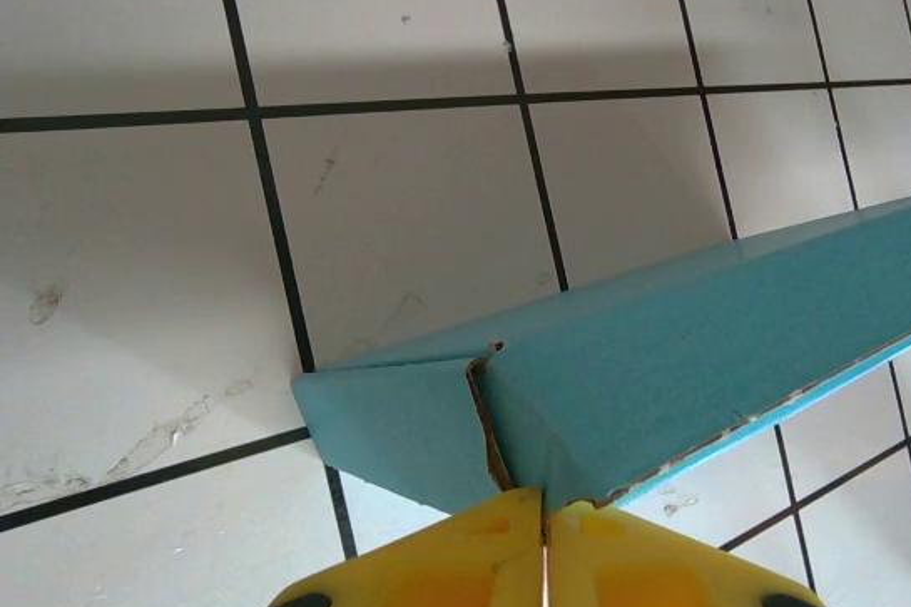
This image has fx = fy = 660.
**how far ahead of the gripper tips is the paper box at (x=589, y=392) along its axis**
about 0.3 inches

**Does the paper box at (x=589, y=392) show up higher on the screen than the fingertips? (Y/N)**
Y

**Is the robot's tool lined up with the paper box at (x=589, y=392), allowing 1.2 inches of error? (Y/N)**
Y

